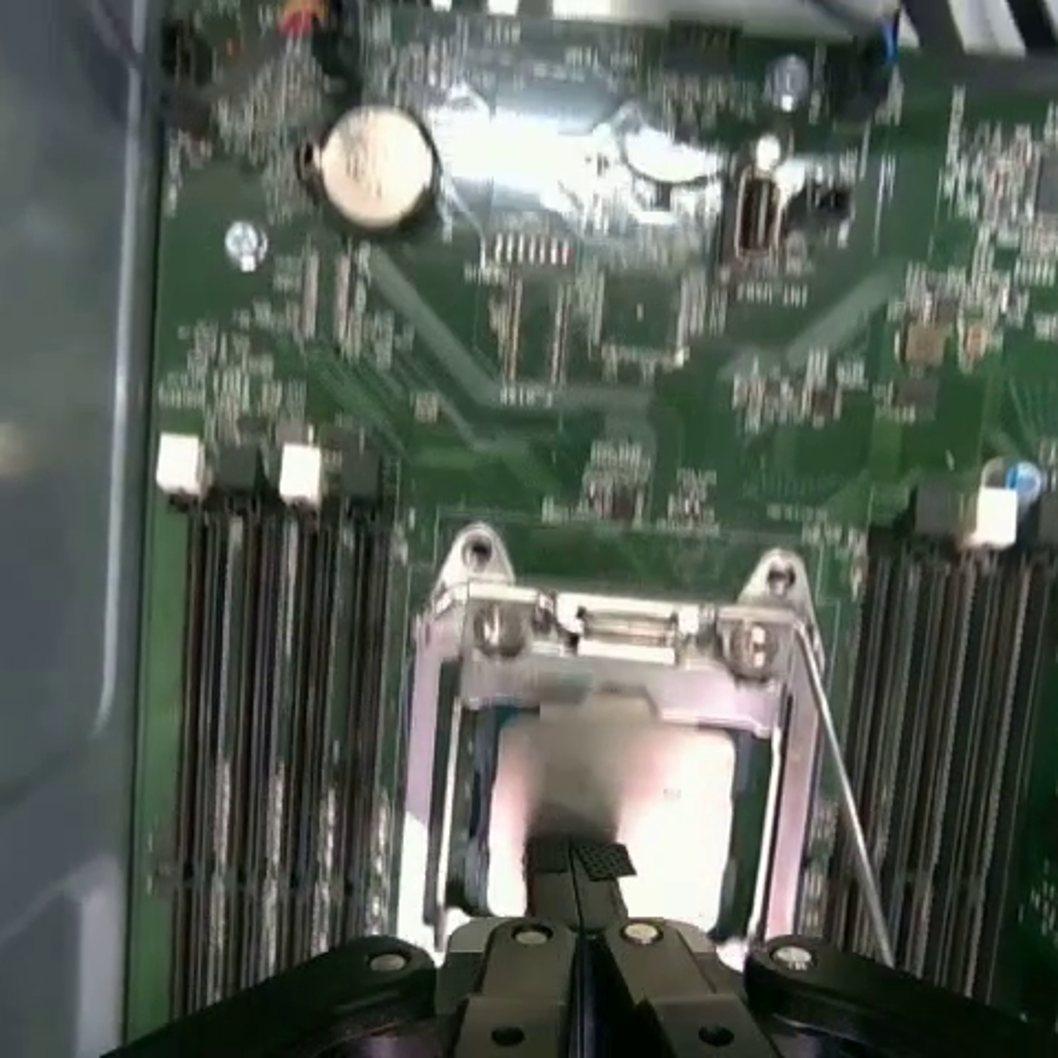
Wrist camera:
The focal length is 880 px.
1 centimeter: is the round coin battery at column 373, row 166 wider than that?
Yes
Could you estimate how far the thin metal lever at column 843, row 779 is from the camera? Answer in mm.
165 millimeters
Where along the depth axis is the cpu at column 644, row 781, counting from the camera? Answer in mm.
159 millimeters
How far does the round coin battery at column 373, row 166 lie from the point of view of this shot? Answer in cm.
15.3 centimeters
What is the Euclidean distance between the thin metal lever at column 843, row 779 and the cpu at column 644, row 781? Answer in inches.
1.5 inches
